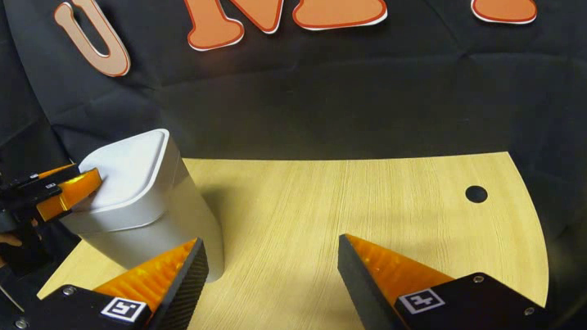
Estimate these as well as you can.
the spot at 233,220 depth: 652 millimeters.
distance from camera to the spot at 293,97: 581 millimeters.
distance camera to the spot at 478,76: 443 millimeters.
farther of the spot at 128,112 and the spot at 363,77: The spot at 128,112.
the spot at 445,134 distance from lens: 608 millimeters.
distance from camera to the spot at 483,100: 492 millimeters.
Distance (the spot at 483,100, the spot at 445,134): 151 millimeters.
